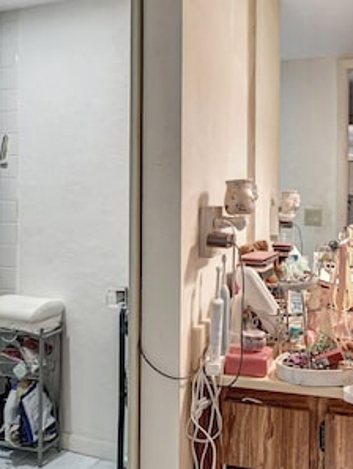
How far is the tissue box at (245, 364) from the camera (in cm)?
131.1
